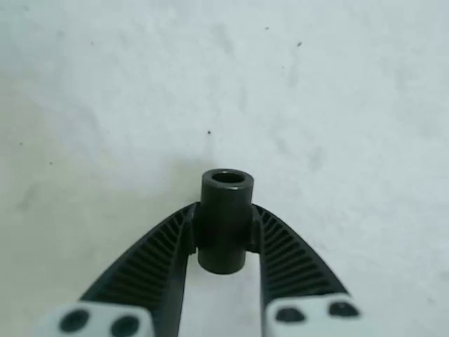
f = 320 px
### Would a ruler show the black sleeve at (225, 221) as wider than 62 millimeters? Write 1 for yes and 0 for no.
0

